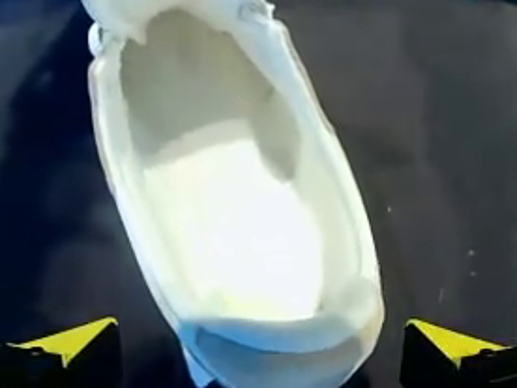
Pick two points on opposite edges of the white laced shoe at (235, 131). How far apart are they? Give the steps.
True span ~ 8.2 cm
Opposite edges: (102, 164), (322, 110)
Span in pixels = sqrt((322 - 102)**2 + (164 - 110)**2) = 227 px
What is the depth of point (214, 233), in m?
0.205
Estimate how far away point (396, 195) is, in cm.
23.3
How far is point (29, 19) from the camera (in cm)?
28.3
